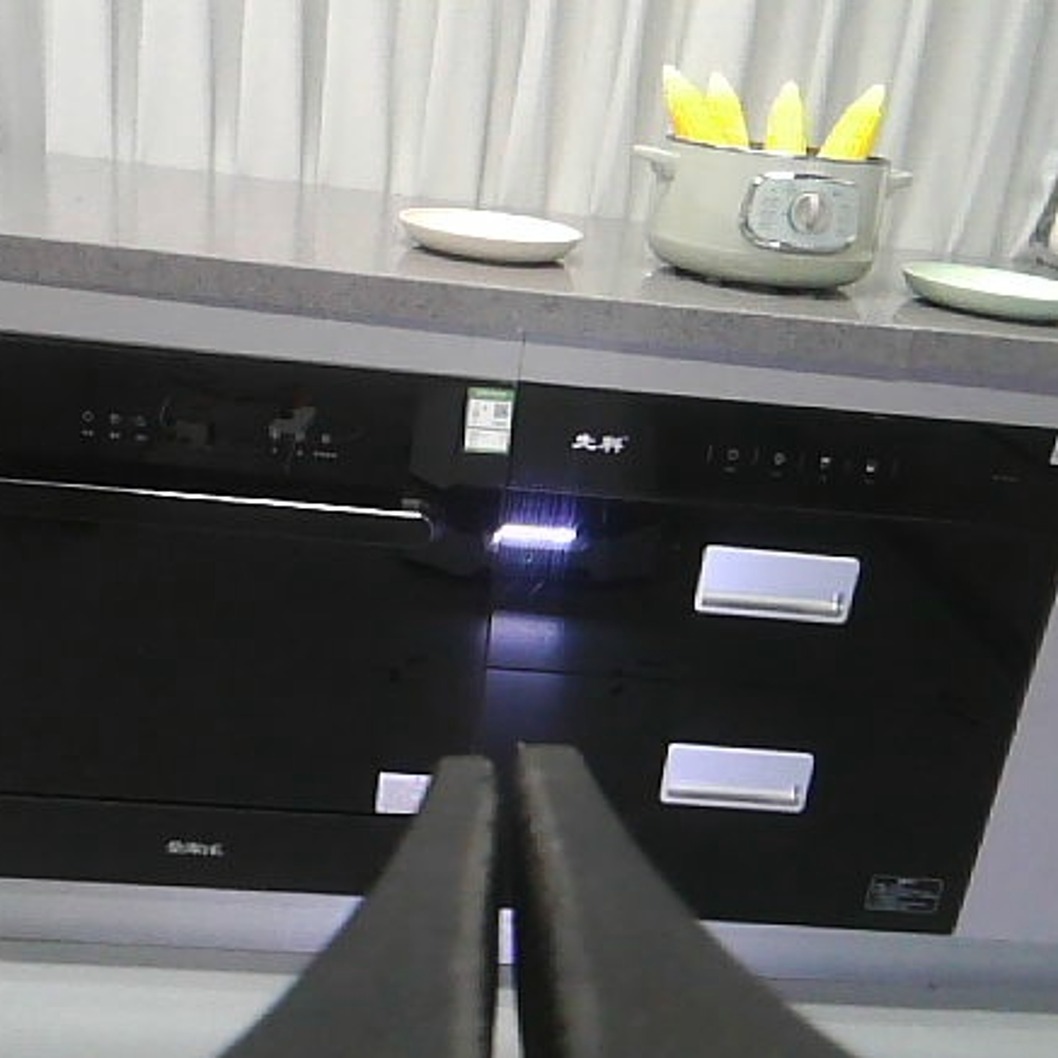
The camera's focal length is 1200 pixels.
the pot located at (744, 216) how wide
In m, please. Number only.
0.12
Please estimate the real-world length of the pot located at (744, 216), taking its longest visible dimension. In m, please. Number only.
0.23
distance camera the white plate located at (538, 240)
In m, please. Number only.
1.22
